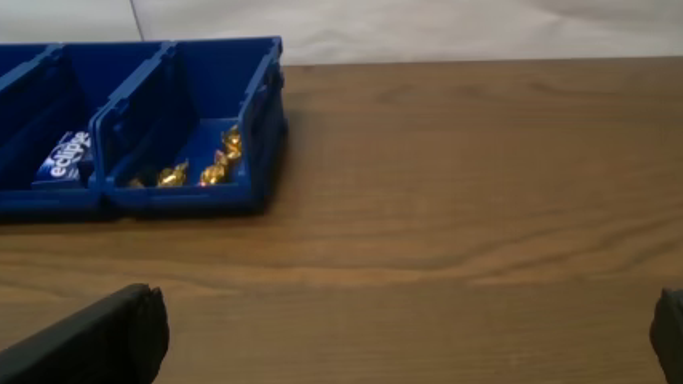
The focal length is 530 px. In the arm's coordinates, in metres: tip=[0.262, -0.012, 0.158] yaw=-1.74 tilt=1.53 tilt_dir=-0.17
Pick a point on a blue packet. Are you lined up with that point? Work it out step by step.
Blue packet: at (67, 167)
Spot straight below the gripper: below the picture
Offset right in the picture ≈ -0.266 m
Offset up in the picture ≈ 0.247 m
Picture right, in the arm's axes = (cos(yaw), sin(yaw)) = (cos(-1.74), sin(-1.74)) = (-0.168, -0.986)
Picture up, in the arm's axes = (-sin(yaw), cos(yaw)) = (0.986, -0.168)
Move = offset right × picture right + offset up × picture up = -0.266 × (-0.168, -0.986) + 0.247 × (0.986, -0.168) = (0.288, 0.221) m
Goal = tip + move = (0.262, -0.012) + (0.288, 0.221) = (0.550, 0.209) m
Length of the move = √(0.288² + 0.221²) = 0.363 m
Lined up (within 0.02 m)? 0.363 ≥ 0.02, so no
